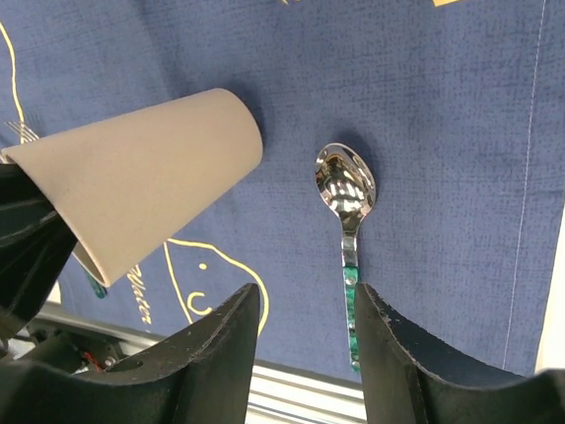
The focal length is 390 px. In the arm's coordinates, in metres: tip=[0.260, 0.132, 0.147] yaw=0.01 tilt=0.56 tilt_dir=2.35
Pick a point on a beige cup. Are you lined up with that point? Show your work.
Beige cup: pixel (128, 177)
Going straight down, the gripper lands at: (388, 182)
Error right in the image ≈ -0.104 m
Error up in the image ≈ 0.023 m
Image right, in the arm's axes = (cos(yaw), sin(yaw)) = (cos(0.01), sin(0.01)) = (1.000, 0.010)
Image up, in the arm's axes = (-sin(yaw), cos(yaw)) = (-0.010, 1.000)
Move = error right * image right + error up * image up = -0.104 * (1.000, 0.010) + 0.023 * (-0.010, 1.000) = (-0.104, 0.022) m
Goal = tip + move = (0.260, 0.132) + (-0.104, 0.022) = (0.156, 0.154) m
Distance to move = sqrt((-0.104)^2 + 0.022^2) = 0.106 m
Lined up (within 0.02 m)? 0.106 >= 0.02, so no
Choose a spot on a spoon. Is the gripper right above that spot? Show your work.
Spoon: pixel (345, 181)
Going straight down, the gripper lands at: (388, 182)
Error right in the image ≈ -0.023 m
Error up in the image ≈ 0.003 m
Image right, in the arm's axes = (cos(yaw), sin(yaw)) = (cos(0.01), sin(0.01)) = (1.000, 0.010)
Image up, in the arm's axes = (-sin(yaw), cos(yaw)) = (-0.010, 1.000)
Move = error right * image right + error up * image up = -0.023 * (1.000, 0.010) + 0.003 * (-0.010, 1.000) = (-0.023, 0.003) m
Goal = tip + move = (0.260, 0.132) + (-0.023, 0.003) = (0.237, 0.135) m
Distance to move = sqrt((-0.023)^2 + 0.003^2) = 0.023 m
Lined up (within 0.02 m)? 0.023 >= 0.02, so no
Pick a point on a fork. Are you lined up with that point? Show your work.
Fork: pixel (21, 128)
Going straight down, the gripper lands at: (388, 182)
Error right in the image ≈ -0.373 m
Error up in the image ≈ 0.002 m
Image right, in the arm's axes = (cos(yaw), sin(yaw)) = (cos(0.01), sin(0.01)) = (1.000, 0.010)
Image up, in the arm's axes = (-sin(yaw), cos(yaw)) = (-0.010, 1.000)
Move = error right * image right + error up * image up = -0.373 * (1.000, 0.010) + 0.002 * (-0.010, 1.000) = (-0.373, -0.002) m
Goal = tip + move = (0.260, 0.132) + (-0.373, -0.002) = (-0.113, 0.130) m
Distance to move = sqrt((-0.373)^2 + (-0.002)^2) = 0.373 m
Lined up (within 0.02 m)? 0.373 >= 0.02, so no
